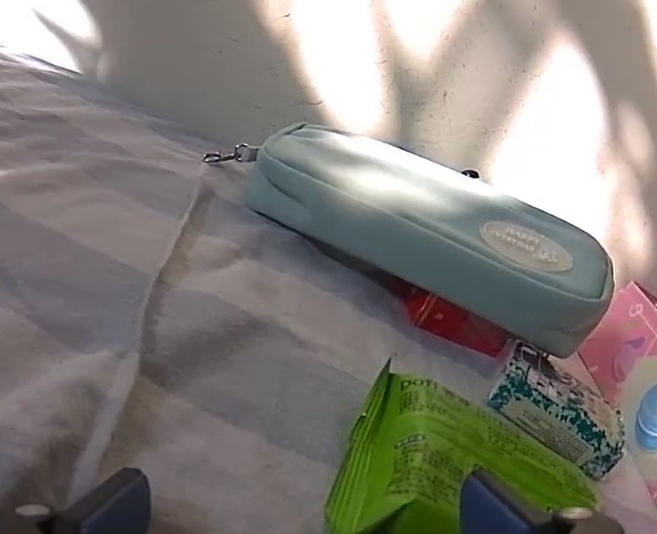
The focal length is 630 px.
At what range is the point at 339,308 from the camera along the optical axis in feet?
1.001

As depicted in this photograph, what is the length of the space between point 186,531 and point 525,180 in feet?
1.311

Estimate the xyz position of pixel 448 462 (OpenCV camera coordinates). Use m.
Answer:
(0.037, 0.059, 0.184)

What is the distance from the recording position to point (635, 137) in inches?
17.86

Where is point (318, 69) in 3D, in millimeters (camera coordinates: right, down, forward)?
(-6, -145, 447)

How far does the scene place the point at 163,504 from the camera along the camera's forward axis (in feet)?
0.507

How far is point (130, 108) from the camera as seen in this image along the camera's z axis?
1.383 feet

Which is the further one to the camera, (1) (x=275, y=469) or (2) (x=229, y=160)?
(2) (x=229, y=160)

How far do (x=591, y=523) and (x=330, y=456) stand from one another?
0.410 ft

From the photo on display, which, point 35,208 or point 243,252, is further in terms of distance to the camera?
point 243,252

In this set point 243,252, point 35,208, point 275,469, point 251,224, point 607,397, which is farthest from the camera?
point 607,397

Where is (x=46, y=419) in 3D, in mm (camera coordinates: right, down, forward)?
(-74, 39, 150)

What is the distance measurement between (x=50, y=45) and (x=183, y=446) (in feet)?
1.273

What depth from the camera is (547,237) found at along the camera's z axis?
1.166ft

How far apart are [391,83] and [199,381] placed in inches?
12.29

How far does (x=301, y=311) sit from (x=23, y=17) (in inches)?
13.63

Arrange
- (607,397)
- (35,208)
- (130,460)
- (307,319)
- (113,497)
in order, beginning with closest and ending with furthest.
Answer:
(113,497) → (130,460) → (35,208) → (307,319) → (607,397)

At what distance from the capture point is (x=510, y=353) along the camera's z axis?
0.317m

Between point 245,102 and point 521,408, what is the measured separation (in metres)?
0.298

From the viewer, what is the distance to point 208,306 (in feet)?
0.790

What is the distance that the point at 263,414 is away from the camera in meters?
0.209

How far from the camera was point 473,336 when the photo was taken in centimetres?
34.2

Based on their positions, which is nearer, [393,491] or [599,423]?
[393,491]
